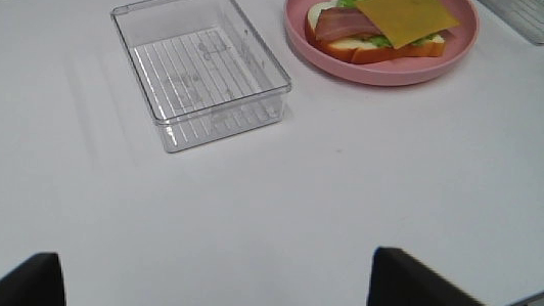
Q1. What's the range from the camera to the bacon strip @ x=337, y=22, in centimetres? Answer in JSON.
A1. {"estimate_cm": 54.5}

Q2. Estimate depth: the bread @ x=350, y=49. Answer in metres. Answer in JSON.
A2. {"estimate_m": 0.533}

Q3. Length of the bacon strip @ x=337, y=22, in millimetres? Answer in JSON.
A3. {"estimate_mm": 58}

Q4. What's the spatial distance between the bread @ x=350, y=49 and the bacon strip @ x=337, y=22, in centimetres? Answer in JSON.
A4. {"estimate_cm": 3.6}

